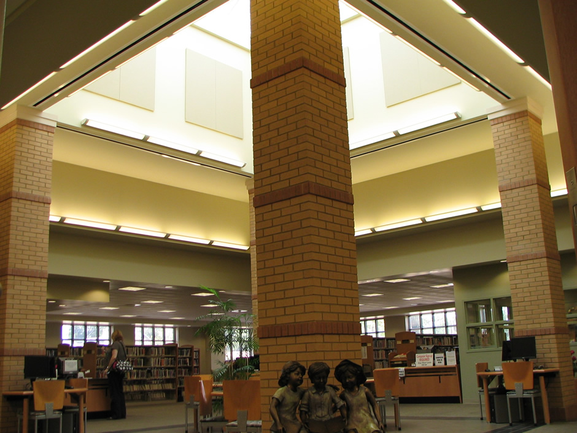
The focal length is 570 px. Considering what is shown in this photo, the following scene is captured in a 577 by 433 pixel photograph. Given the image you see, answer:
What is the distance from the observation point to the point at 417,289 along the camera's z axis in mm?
19172

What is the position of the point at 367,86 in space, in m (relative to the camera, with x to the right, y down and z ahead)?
(1.76, -2.86, 12.70)

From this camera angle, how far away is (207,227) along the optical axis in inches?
600

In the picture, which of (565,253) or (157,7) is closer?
(157,7)

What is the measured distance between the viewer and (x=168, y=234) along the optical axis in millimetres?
14180

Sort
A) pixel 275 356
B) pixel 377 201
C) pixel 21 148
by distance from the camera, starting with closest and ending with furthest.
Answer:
pixel 275 356
pixel 21 148
pixel 377 201

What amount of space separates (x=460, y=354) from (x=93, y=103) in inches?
402

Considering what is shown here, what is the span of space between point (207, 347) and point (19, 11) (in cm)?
2264

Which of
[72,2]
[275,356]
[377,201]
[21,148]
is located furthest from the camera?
[377,201]

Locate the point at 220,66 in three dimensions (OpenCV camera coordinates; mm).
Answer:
(-1575, -3462, 13227)

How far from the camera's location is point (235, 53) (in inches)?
533

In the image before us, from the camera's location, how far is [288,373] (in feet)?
15.1

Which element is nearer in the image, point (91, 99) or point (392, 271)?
point (91, 99)

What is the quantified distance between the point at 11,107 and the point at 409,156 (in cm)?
830

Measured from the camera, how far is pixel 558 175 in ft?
39.2

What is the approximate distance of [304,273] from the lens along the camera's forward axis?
540 cm

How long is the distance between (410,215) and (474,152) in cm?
214

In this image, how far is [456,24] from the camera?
820cm

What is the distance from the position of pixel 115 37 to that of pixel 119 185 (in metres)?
5.92

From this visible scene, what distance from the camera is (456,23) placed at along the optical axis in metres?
8.17

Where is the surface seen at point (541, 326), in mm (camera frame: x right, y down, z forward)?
(4107, 1782, 9320)

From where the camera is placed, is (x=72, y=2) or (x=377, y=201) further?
(x=377, y=201)

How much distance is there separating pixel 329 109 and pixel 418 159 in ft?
26.3
